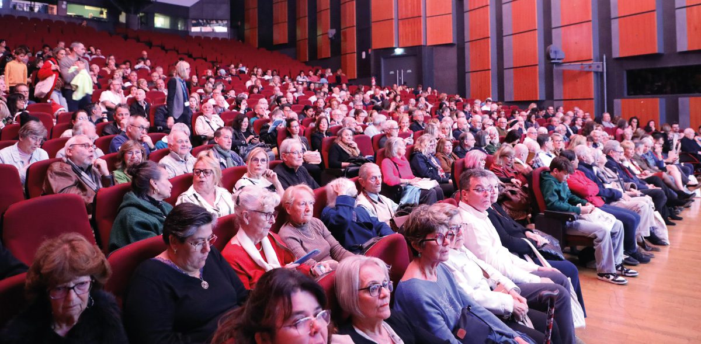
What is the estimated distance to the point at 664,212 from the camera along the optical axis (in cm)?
446

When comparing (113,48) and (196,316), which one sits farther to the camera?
(113,48)

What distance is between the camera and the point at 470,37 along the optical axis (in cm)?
1121

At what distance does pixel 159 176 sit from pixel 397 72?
10437mm

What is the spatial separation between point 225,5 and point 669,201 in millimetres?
13948

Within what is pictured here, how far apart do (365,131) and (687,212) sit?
10.3 ft

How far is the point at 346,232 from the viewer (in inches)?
90.2

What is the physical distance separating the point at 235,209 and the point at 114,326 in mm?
704

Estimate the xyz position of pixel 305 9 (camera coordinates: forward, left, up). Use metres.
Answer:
(13.81, 1.21, 4.35)

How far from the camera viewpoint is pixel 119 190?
2061 mm

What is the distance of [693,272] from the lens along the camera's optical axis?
3162mm

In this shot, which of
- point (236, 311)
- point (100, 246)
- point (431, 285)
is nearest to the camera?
point (236, 311)

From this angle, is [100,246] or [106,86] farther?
[106,86]

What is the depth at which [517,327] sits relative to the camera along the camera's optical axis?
189 cm

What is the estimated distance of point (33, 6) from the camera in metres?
12.2

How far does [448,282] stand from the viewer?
178 cm

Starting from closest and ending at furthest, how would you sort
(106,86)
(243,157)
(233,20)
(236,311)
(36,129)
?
(236,311), (36,129), (243,157), (106,86), (233,20)

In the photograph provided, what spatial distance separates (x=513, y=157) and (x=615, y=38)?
21.5 ft

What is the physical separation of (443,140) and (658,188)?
73.2 inches

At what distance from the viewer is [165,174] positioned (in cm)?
202

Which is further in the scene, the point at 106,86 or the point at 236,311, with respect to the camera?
the point at 106,86

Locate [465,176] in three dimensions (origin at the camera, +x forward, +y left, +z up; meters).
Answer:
(2.43, -0.54, -0.02)

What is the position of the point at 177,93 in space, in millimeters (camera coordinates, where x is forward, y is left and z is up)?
(4469, 1496, 678)
